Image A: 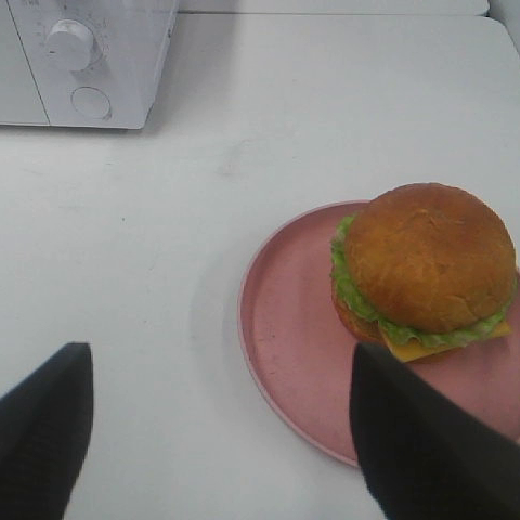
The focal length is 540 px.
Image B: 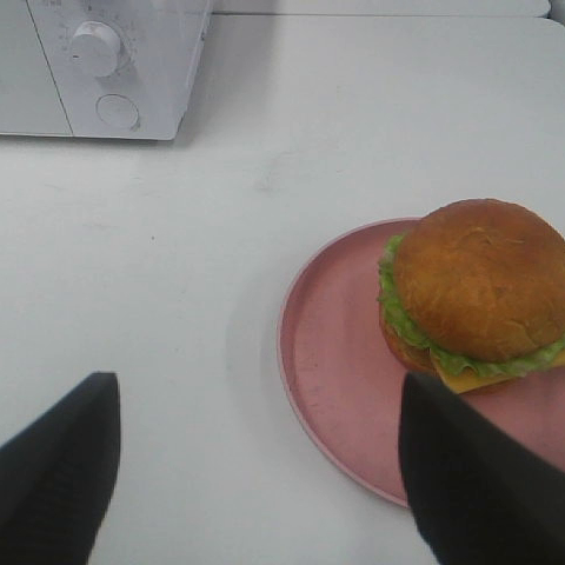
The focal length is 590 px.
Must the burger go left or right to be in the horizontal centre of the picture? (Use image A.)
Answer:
Left.
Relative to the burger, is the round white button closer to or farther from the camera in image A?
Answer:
Farther.
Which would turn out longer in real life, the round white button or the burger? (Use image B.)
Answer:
The burger.
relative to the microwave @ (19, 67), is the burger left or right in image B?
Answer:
Right.
